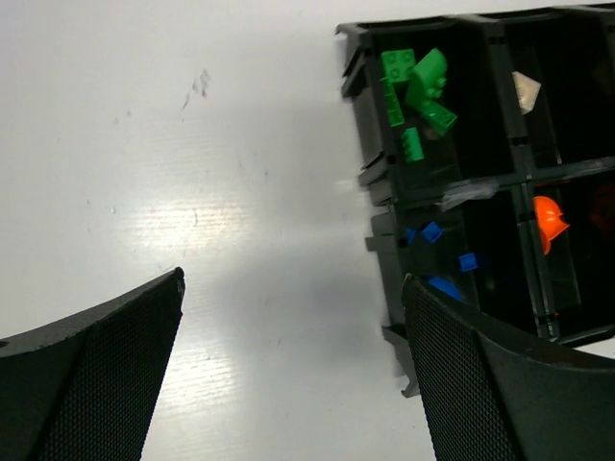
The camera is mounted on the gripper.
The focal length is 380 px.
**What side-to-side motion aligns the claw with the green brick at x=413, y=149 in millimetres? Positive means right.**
107

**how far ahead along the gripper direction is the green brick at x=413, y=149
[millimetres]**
213

